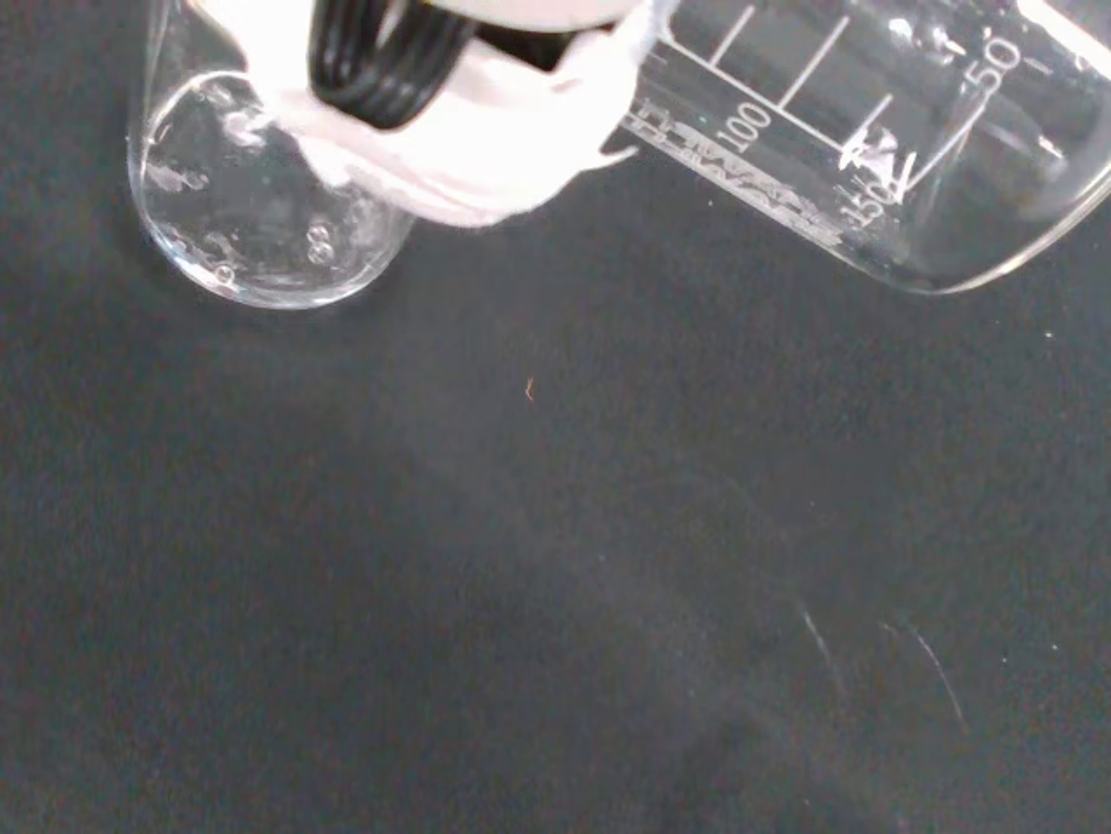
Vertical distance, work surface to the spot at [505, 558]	0.0cm.
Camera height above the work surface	23.8cm.
